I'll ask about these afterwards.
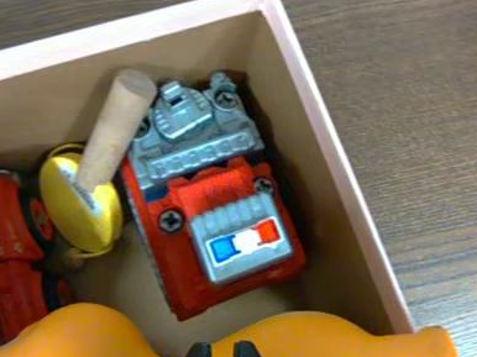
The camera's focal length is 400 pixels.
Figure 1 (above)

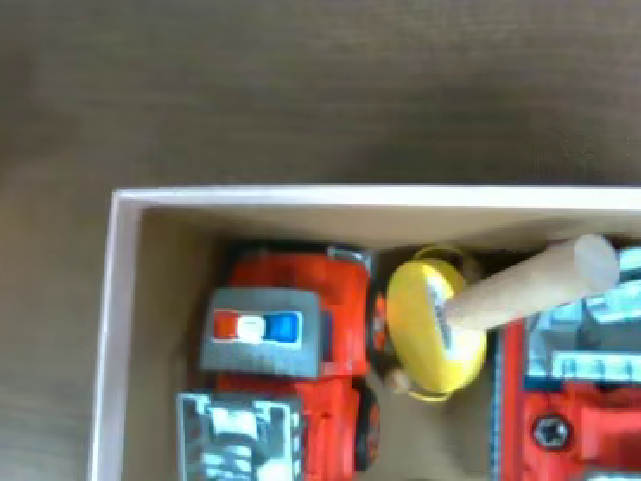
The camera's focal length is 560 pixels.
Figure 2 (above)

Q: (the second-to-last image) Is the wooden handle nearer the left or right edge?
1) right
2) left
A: 2) left
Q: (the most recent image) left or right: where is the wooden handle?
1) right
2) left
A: 1) right
